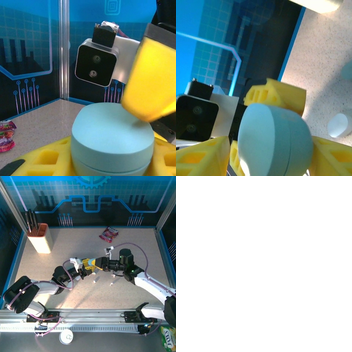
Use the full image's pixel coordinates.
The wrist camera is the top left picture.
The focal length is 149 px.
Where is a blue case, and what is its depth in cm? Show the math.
Pixel: (113, 141)
Endpoints: (70, 142), (153, 142)
Apparent span = 153 - 70 = 83 px
Real span ≈ 3.5 cm
Depth = focal length × real span / apparent span = 149 × 3.5 / 83 = 6.3 cm
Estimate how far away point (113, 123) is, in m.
0.067
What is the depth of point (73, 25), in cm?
75.9
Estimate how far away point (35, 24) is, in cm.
63.3
